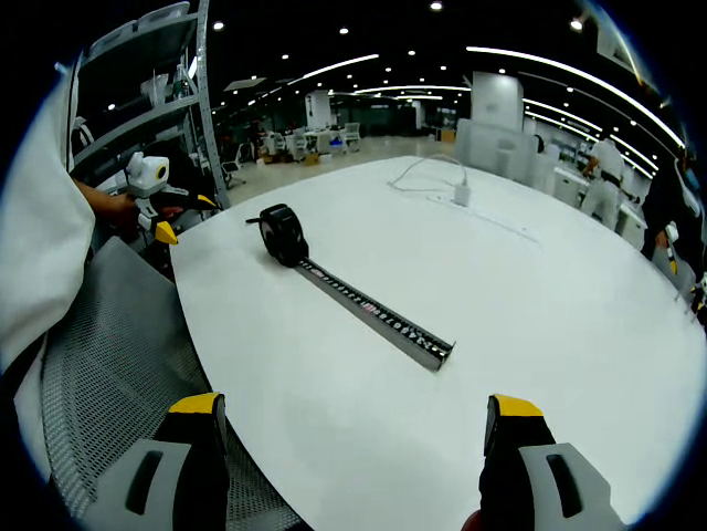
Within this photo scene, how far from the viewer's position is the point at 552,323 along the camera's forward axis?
8.97 inches

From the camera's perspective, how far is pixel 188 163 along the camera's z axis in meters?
0.808

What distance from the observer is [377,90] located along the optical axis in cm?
432.8

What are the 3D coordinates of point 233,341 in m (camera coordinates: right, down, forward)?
(-0.139, 0.068, 0.233)

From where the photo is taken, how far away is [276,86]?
3.822 m

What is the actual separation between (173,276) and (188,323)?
0.604 feet

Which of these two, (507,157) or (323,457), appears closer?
(323,457)

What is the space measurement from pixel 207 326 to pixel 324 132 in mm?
4406

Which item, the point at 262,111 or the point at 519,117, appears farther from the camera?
the point at 262,111

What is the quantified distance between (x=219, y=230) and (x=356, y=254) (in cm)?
36.1

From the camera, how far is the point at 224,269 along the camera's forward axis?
33.6cm

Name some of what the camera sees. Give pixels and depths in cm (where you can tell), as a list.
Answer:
- blade [376,315]: 25.1 cm
- grey mesh chair seat [112,377]
- case [284,232]: 31.5 cm

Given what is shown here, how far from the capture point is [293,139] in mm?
3651

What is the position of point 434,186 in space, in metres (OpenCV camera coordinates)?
(0.225, -0.272, 0.608)

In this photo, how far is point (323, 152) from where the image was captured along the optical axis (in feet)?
12.578

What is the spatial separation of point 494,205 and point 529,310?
0.386 meters

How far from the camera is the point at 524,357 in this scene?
0.654 ft

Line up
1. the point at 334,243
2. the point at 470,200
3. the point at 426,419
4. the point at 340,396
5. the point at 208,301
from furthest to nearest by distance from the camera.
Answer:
the point at 470,200 > the point at 334,243 > the point at 208,301 > the point at 340,396 > the point at 426,419
